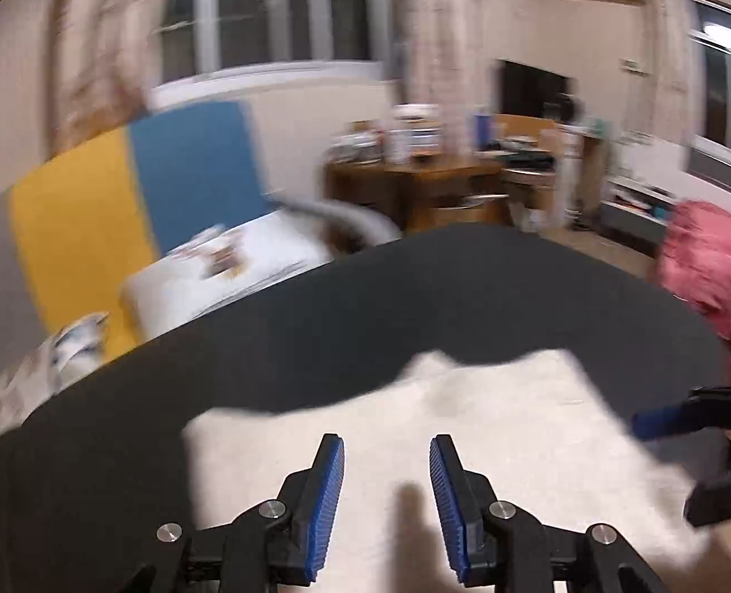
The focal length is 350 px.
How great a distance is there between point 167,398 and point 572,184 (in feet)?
8.333

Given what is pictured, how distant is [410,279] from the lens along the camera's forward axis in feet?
1.559

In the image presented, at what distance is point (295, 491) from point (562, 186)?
2399mm

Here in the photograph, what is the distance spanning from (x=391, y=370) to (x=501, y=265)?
284 mm

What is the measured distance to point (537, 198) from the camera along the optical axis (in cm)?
176.0

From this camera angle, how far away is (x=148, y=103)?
2.623 feet

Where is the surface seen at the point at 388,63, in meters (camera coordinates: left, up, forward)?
(-0.094, 1.205, 1.477)

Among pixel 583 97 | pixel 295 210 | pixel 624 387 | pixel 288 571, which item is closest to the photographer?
pixel 288 571

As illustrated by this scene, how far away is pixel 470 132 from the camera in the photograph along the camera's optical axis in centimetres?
154.5

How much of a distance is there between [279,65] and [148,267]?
3.297ft

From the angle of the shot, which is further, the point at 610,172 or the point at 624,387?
the point at 610,172

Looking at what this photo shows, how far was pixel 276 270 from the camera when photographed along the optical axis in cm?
82.3

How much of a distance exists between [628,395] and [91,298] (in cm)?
113.0

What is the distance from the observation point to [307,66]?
1.273 metres

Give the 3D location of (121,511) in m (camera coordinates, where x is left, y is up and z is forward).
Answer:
(0.207, -0.164, 0.191)

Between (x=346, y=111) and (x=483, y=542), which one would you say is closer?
(x=483, y=542)

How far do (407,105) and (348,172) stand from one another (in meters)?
0.452

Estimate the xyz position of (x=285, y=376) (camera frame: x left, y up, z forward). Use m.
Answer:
(0.079, -0.076, 0.323)

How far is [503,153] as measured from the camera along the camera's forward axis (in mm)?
1561

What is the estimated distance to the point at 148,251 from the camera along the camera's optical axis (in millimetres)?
828

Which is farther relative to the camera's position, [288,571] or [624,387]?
[624,387]

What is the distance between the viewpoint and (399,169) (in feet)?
3.841

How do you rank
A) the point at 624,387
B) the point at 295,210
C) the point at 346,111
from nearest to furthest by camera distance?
the point at 624,387 < the point at 295,210 < the point at 346,111
